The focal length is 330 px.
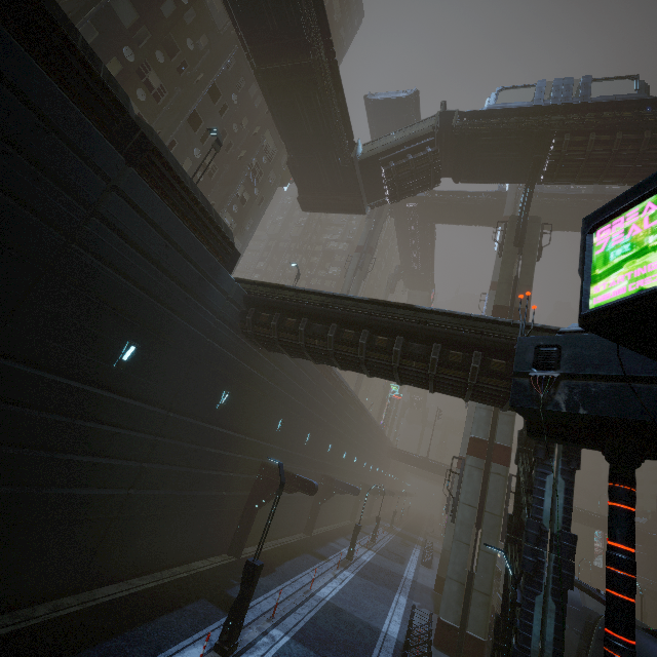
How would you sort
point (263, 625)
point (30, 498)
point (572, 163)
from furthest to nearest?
point (572, 163), point (263, 625), point (30, 498)

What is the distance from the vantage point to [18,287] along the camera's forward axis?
7.79m

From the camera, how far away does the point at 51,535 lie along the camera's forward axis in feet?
31.2

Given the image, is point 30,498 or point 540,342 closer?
point 540,342

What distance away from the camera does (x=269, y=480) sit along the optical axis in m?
18.8

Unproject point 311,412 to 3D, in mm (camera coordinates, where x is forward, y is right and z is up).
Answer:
(24938, -1286, -6351)

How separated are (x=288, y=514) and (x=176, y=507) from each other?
1380 cm

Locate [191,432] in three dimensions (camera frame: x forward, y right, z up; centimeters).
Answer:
(1362, -568, -432)

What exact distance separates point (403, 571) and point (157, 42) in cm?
4159

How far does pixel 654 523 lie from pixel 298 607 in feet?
215

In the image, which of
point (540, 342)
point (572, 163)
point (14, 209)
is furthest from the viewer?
point (572, 163)

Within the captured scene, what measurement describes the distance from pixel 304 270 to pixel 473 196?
3531cm

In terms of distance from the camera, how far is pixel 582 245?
3127 millimetres

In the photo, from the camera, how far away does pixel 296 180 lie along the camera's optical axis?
91.3 ft

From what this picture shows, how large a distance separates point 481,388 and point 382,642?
12486mm

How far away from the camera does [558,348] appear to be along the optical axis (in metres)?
5.15

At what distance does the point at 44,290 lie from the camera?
8.26 metres

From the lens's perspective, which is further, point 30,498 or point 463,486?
point 463,486

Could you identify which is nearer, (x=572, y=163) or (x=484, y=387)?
(x=484, y=387)

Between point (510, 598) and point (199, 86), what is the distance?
30.8 meters

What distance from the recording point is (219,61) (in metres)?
23.3

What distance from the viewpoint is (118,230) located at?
9.48 m

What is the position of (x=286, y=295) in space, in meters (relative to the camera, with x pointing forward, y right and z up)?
(14.54, -1.84, 1.48)
